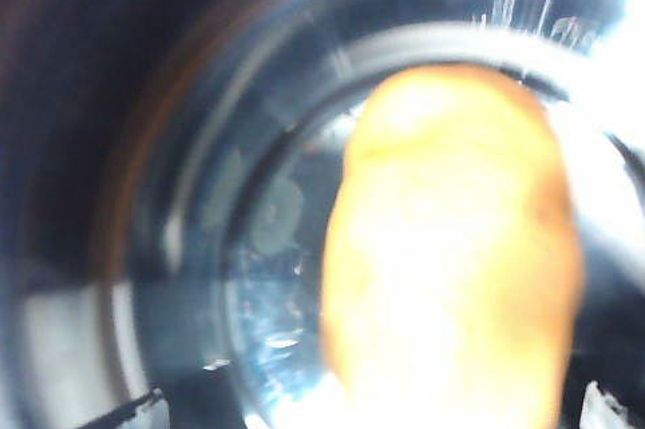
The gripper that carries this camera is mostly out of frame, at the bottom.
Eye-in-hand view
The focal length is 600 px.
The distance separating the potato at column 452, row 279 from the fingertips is 37 mm.
